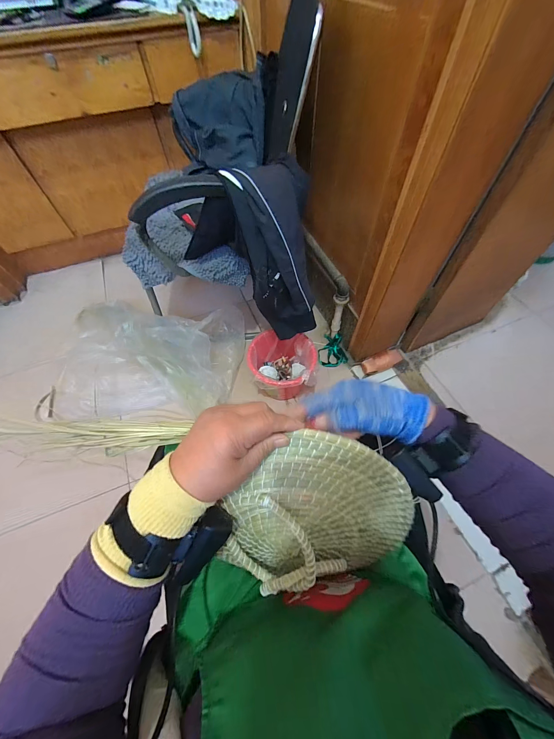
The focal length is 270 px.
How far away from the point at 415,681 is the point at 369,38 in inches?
37.75

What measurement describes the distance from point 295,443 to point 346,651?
6.77 inches

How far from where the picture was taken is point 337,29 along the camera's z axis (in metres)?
0.614

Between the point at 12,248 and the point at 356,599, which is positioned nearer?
the point at 356,599

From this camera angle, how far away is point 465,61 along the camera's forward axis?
1.336ft

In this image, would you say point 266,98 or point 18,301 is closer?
point 266,98

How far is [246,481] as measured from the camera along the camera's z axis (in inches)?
11.59

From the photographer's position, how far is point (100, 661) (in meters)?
0.221

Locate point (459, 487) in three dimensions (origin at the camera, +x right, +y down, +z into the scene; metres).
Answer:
(0.205, 0.132, 0.308)

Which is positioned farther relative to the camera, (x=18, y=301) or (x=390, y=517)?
(x=18, y=301)

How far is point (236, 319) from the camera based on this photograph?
3.512 ft

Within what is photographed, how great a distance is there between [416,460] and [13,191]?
1671mm

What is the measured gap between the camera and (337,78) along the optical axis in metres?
0.674

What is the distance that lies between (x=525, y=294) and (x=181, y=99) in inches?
57.69

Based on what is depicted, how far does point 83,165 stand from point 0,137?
0.242m

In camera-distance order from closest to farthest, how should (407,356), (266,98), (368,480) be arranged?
(368,480)
(266,98)
(407,356)

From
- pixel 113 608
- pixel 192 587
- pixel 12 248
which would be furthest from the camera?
pixel 12 248

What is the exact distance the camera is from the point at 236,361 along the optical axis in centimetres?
105.3

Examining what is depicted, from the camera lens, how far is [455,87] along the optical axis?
432 mm

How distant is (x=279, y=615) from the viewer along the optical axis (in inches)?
11.77

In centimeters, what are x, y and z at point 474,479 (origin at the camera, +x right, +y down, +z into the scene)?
(20.8, 11.5, 28.9)

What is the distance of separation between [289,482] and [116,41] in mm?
1343

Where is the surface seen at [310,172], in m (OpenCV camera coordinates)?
(0.111, -0.660, 0.922)
